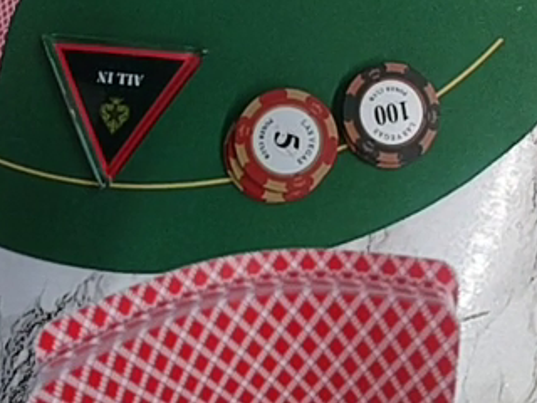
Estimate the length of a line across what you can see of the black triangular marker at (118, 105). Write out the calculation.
True size ≈ 5.3 cm
Edges: (113, 178), (123, 47)
Apparent size = √((123 - 113)² + (178 - 47)²) = 131 px
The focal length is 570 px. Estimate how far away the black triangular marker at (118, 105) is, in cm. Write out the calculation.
Distance = focal length × true size / apparent size = 570 × 5.3 / 131 = 23.1 cm
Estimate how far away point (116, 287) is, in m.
0.24
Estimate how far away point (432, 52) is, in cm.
22.2
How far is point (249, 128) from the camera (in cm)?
21.6
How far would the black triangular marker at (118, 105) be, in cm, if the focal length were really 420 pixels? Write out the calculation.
Distance = focal length × true size / apparent size = 420 × 5.3 / 131 = 17.0 cm
